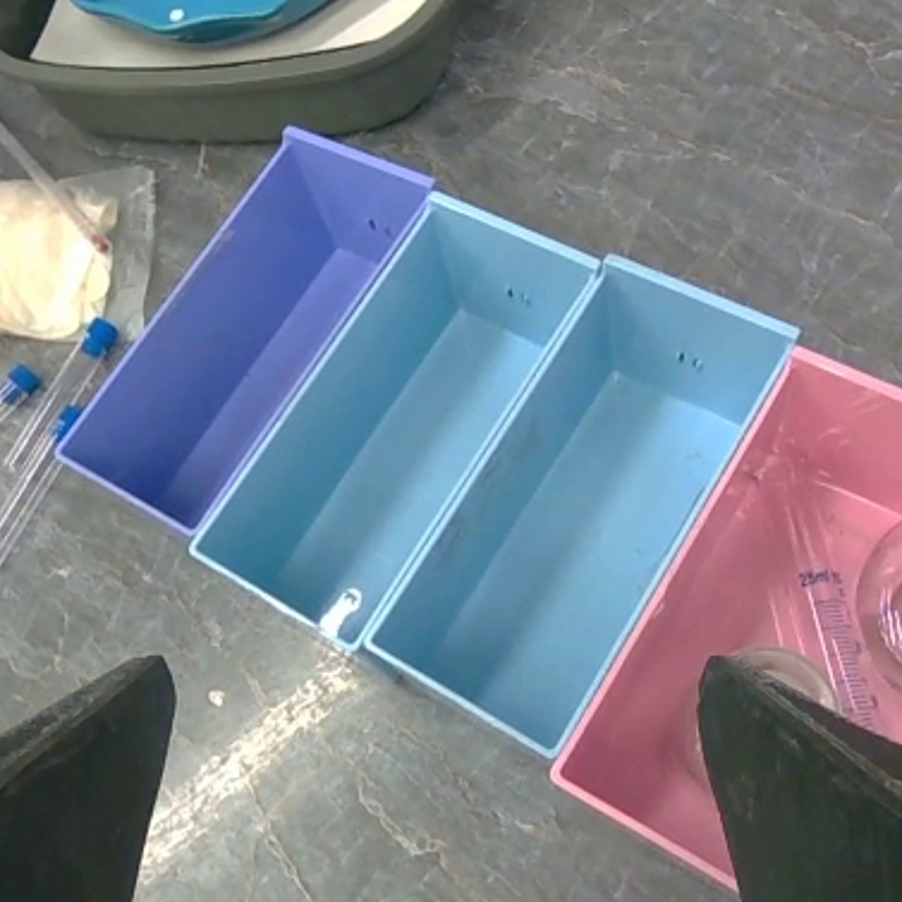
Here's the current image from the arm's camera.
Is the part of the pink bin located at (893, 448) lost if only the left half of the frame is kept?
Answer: Yes.
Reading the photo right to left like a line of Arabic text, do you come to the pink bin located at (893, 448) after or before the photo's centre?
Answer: Before.
